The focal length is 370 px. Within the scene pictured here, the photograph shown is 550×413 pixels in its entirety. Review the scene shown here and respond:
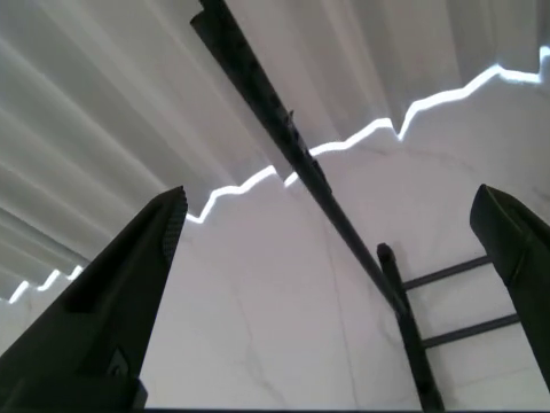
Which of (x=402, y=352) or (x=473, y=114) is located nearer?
(x=402, y=352)

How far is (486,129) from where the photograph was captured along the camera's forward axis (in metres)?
1.04

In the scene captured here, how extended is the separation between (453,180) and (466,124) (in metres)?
0.22

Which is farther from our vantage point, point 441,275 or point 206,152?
point 206,152

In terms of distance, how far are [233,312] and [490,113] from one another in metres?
0.96

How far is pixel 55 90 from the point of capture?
1.08 metres

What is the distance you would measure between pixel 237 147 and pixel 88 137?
0.47m

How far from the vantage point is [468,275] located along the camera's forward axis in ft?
2.65

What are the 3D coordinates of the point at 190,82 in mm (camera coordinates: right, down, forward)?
(-248, -370, 1126)

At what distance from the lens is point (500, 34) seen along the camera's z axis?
3.428 feet

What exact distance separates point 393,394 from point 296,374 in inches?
9.14

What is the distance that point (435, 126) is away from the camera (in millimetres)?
1139

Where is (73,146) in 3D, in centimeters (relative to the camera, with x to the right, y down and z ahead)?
(-63.2, -19.0, 121.1)

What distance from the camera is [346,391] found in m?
0.79

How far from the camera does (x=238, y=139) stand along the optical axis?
127.4 cm

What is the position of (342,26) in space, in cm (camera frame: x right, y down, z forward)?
(19.2, -51.0, 104.7)

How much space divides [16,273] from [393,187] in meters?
1.57

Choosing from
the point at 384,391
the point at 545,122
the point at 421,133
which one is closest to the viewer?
the point at 384,391

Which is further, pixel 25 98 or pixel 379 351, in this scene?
pixel 25 98

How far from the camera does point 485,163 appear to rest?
96.8 cm

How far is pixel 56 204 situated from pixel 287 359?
1.00 meters

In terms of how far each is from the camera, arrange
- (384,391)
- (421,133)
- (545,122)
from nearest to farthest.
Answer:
(384,391), (545,122), (421,133)

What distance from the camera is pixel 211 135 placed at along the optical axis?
4.168 ft
